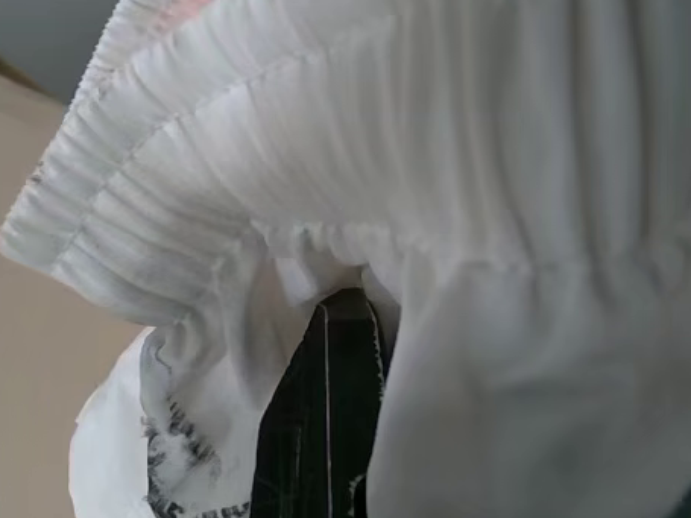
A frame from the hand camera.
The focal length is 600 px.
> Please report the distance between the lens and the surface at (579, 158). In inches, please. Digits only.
3.2
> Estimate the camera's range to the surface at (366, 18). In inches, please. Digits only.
3.4
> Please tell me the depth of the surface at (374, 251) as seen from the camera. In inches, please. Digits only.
3.2
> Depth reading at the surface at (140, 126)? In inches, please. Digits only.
3.5
